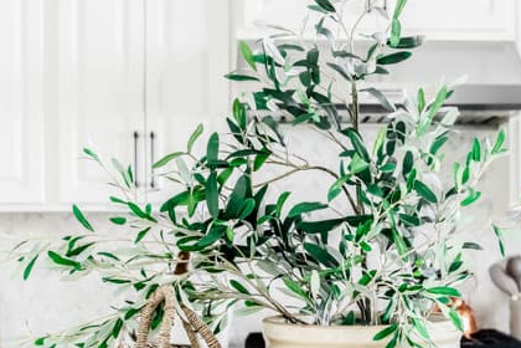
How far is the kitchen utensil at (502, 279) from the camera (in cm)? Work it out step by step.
Edges: (490, 267), (518, 297)
Real size ≈ 14.3 cm
Size in the image = √((518 − 490)² + (297 − 267)²) = 41 px
Focal length ≈ 1000 px
Distance = focal length × real size ÷ size in the image = 1000 × 14.3 ÷ 41 = 348.8 cm
